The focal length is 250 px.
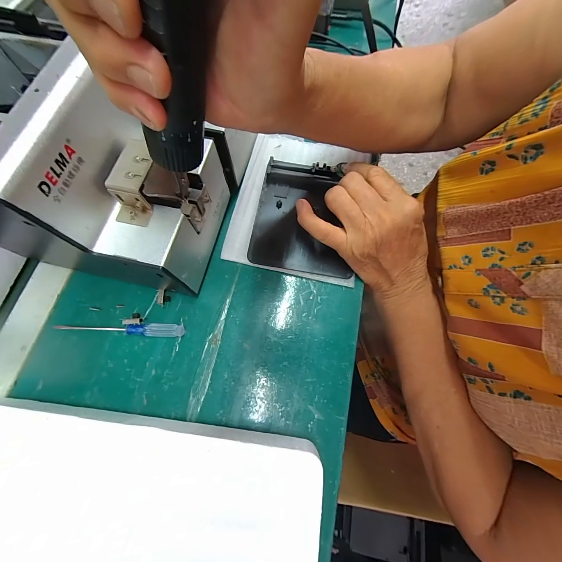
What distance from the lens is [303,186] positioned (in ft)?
0.965

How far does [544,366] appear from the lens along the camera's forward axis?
0.176m

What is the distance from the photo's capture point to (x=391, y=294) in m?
0.259

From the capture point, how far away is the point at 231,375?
0.236m

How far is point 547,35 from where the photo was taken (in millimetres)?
173

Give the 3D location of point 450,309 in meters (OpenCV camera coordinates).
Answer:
(0.157, 0.027, 0.234)

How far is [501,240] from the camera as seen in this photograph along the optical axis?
0.679ft

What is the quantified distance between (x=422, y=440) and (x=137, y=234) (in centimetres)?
32.8

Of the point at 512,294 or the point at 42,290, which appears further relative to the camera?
the point at 42,290

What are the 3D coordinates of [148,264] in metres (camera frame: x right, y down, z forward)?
(-0.096, -0.012, 0.183)

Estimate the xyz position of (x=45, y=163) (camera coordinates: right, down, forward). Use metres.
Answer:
(-0.134, -0.067, 0.144)

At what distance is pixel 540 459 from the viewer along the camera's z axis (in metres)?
0.184

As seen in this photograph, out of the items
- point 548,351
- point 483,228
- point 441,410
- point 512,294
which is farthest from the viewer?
point 441,410

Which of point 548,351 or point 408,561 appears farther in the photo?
point 408,561

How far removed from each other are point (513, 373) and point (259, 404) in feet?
0.656

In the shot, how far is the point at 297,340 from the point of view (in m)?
0.245

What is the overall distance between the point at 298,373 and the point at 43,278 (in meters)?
0.280

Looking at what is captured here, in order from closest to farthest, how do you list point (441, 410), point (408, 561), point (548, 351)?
1. point (548, 351)
2. point (441, 410)
3. point (408, 561)

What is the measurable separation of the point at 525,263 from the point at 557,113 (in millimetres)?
101

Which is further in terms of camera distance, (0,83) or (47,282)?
(47,282)

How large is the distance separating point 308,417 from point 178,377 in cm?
12.5

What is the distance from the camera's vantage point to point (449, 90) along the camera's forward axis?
238 millimetres

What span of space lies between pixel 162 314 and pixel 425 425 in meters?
0.284
